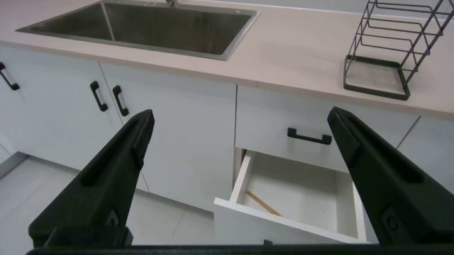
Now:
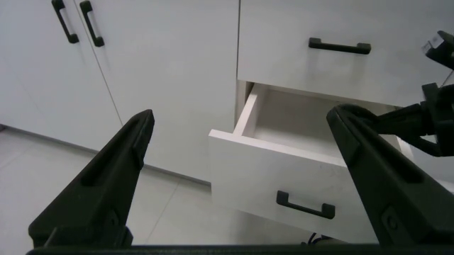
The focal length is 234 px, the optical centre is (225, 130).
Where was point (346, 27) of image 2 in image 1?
[314, 124]
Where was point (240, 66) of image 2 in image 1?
[237, 139]
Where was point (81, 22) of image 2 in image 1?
[111, 97]
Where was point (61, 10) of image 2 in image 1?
[96, 90]
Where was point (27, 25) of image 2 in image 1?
[65, 94]
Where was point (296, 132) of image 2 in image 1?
[282, 178]
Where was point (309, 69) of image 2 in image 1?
[289, 146]
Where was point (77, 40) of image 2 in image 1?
[106, 108]
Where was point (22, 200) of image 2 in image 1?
hidden
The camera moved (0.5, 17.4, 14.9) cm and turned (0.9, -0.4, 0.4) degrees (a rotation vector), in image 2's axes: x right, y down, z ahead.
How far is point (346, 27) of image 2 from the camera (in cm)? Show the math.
In image 1: (314, 124)
Lens distortion: small
With the camera's turn undone = (314, 124) rotated by (-0.9, 0.4, -0.4) degrees = (316, 127)
Parallax in y = 127 − 27 = 100 px
Pixels from centre = 127 − 130 = -3 px
Depth = (focal length × move down − pixels from centre × move ahead) / parallax = (234 × 17.4 − (-3) × 14.9) / 100 = (4071.6 − (-44.7)) / 100 = 4116.3 / 100 = 41.2 cm
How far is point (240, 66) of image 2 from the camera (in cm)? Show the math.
In image 1: (237, 139)
Lens distortion: small
With the camera's turn undone = (237, 139) rotated by (-0.9, 0.4, -0.4) degrees = (239, 143)
Parallax in y = 143 − 66 = 77 px
Pixels from centre = 143 − 130 = 13 px
Depth = (focal length × move down − pixels from centre × move ahead) / parallax = (234 × 17.4 − 13 × 14.9) / 77 = (4071.6 − 193.7) / 77 = 3877.9 / 77 = 50.4 cm
